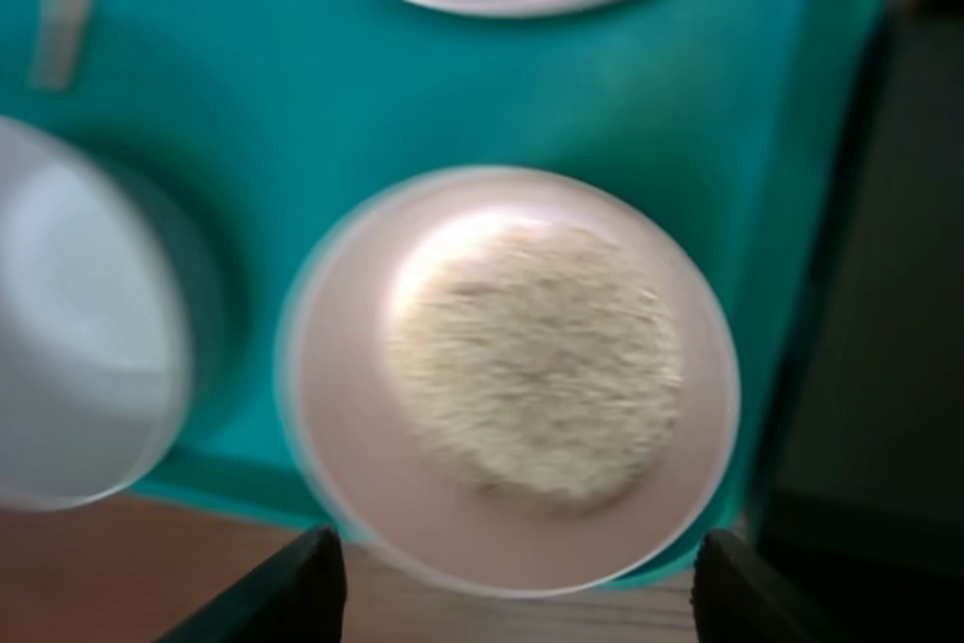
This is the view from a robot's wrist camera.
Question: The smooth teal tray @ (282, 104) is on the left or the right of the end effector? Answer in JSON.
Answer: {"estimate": "left"}

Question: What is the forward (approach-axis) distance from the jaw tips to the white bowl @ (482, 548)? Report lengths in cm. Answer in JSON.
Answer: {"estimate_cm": 7.4}

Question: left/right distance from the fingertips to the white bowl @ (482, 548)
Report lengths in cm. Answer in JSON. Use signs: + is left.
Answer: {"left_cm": 1.1}

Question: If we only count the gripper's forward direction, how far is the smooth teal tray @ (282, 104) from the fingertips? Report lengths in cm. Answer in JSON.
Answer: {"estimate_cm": 14.1}

